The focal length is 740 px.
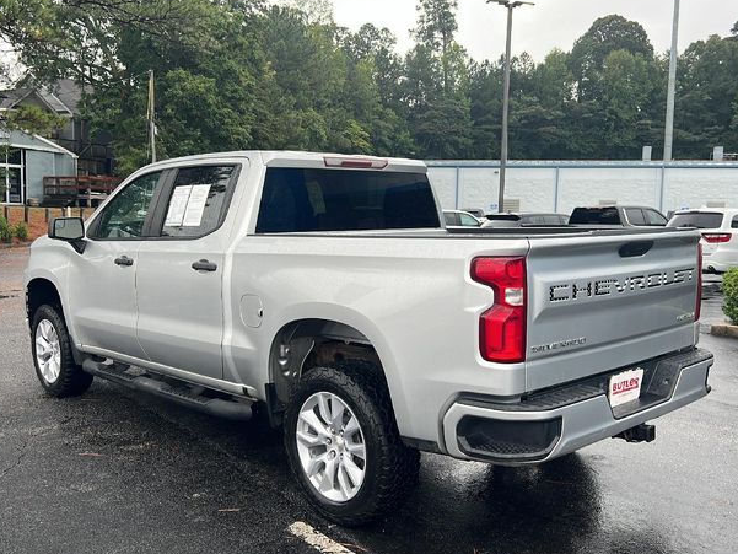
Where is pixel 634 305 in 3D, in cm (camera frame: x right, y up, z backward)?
(135, -14, -373)

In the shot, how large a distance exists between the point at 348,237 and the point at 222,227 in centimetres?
109

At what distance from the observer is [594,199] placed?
45245mm

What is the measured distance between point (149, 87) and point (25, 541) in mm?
36046

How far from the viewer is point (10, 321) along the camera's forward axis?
10.2 metres

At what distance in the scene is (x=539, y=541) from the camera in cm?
369

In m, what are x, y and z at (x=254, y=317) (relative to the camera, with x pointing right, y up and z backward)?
(-0.65, -0.23, -4.23)

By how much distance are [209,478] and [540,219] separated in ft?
63.1

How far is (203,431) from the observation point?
540cm

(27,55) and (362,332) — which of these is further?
(27,55)

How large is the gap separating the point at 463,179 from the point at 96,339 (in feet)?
146

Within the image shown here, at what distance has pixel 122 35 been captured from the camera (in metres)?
38.7

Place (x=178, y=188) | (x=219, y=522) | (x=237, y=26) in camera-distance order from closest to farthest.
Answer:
(x=219, y=522) < (x=178, y=188) < (x=237, y=26)

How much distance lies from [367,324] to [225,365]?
4.10 ft

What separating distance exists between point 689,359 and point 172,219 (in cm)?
336

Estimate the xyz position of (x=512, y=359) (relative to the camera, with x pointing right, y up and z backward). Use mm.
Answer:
(616, -353, -3155)

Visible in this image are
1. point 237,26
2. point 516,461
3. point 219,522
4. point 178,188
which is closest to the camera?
point 516,461

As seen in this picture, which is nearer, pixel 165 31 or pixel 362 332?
pixel 362 332

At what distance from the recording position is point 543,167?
46863 millimetres

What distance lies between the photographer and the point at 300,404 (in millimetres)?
4012

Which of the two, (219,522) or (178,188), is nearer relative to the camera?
(219,522)

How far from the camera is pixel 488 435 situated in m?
3.22

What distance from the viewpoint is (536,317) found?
10.4ft
